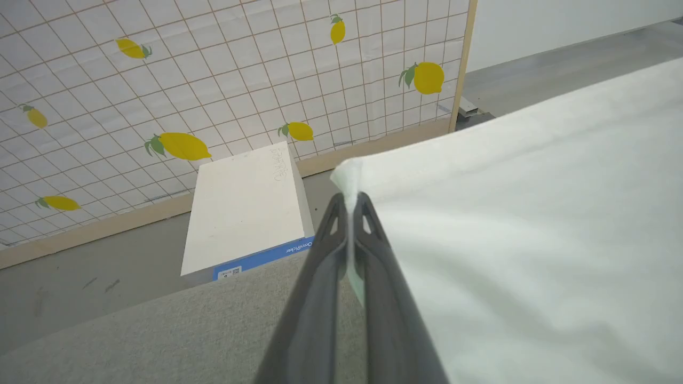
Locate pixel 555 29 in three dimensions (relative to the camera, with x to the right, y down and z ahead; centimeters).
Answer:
(71.6, -51.6, 84.2)

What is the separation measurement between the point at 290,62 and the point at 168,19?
21.5 centimetres

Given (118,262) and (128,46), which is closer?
(128,46)

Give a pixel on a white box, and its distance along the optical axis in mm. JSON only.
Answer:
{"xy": [242, 213], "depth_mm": 523}

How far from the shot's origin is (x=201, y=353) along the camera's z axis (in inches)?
6.35

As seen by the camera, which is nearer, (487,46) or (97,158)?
(97,158)

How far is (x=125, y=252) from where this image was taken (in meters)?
0.694

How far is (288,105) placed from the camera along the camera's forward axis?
0.593 metres

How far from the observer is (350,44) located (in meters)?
0.535

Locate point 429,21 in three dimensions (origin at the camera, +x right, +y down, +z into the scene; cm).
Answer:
(18.6, -34.1, 54.3)

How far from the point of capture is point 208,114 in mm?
560

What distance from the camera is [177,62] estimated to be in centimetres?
47.5

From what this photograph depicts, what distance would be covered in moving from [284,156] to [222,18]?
11.44 inches

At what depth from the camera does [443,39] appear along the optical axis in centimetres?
57.9

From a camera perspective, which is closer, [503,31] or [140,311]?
[140,311]

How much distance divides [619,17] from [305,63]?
117.2 cm

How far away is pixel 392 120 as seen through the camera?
70.0cm

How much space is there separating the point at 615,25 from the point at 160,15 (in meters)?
1.414
